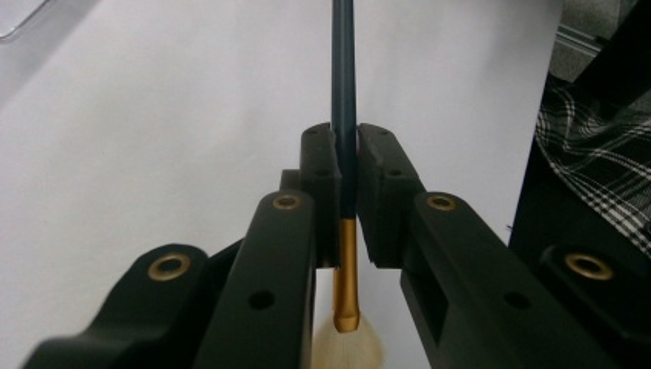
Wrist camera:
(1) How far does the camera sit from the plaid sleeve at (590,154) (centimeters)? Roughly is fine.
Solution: 24 centimeters
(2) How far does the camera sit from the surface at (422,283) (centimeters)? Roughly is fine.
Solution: 8 centimeters
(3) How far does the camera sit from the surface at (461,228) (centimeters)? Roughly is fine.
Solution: 7 centimeters
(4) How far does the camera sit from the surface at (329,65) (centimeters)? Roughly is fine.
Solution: 21 centimeters
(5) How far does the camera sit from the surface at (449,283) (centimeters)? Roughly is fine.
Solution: 6 centimeters
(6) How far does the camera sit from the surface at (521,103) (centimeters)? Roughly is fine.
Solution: 22 centimeters
